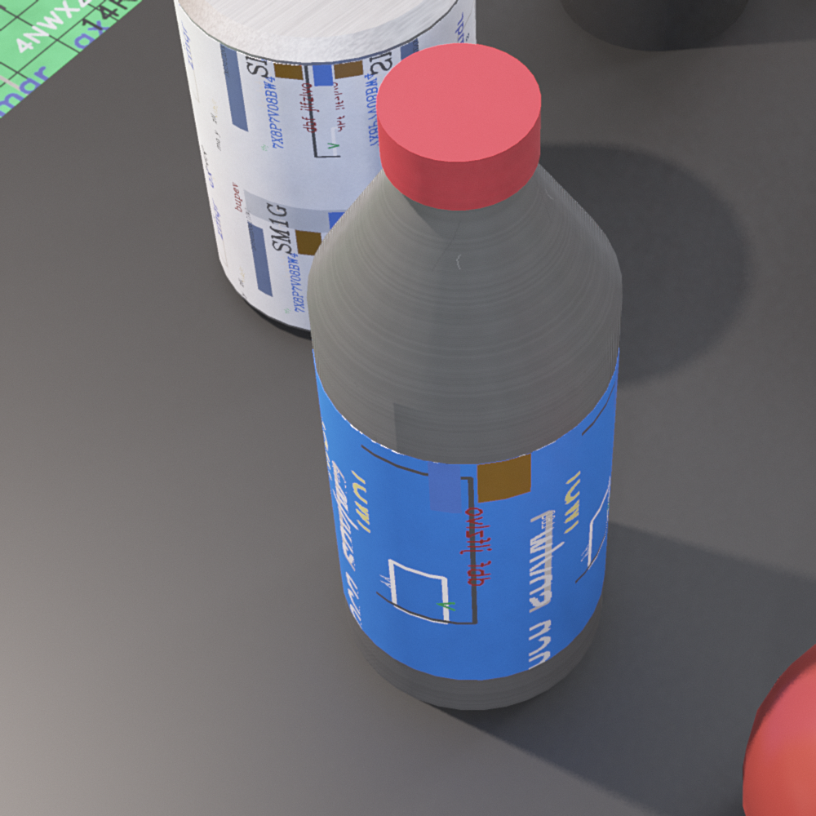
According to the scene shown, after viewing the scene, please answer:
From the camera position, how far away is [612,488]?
536 mm

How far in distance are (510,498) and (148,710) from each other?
0.125 m

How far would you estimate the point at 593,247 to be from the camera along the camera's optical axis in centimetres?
41.1

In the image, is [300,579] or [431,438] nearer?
[431,438]

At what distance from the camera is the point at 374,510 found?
17.42 inches

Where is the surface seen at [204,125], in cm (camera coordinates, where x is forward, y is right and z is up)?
(52.5, -5.1, 7.1)

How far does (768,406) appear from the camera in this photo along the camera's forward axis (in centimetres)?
54.9

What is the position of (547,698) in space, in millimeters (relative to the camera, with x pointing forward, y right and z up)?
(500, 34, -70)

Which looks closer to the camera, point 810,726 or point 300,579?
point 810,726

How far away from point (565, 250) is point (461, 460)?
0.157 feet

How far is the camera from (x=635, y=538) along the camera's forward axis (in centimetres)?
52.6

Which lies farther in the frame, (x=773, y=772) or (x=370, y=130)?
(x=370, y=130)

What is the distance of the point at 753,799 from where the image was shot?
440 mm

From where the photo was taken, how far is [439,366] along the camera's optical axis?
39.8 cm

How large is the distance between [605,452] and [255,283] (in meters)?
0.148

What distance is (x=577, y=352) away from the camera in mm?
405

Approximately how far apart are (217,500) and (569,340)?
16.2 cm
